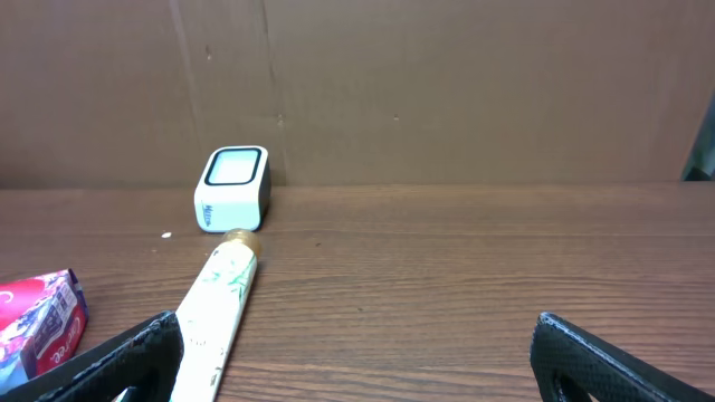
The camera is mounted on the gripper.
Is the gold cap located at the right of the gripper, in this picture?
No.
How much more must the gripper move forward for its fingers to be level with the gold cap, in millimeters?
I'd say 297 millimeters.
